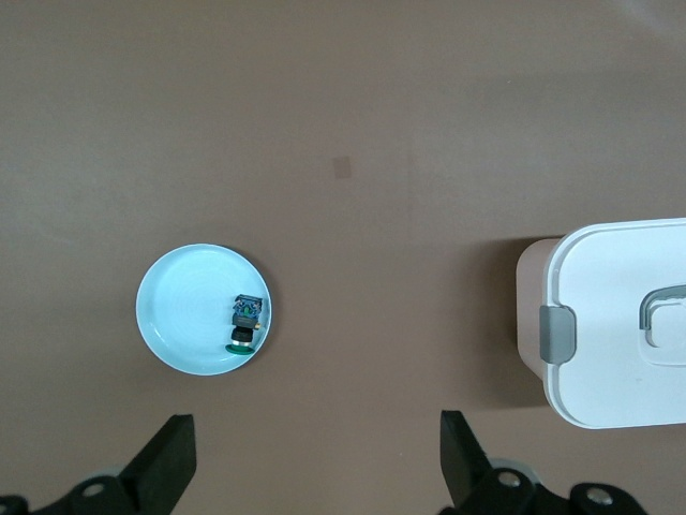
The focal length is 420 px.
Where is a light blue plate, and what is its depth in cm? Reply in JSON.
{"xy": [182, 311], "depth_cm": 58.6}
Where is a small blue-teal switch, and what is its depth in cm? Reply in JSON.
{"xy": [248, 319], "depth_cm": 56.2}
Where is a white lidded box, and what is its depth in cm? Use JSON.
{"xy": [622, 321], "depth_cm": 46.3}
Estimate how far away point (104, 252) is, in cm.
57.6
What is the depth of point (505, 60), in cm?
57.7
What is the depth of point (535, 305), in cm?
50.1
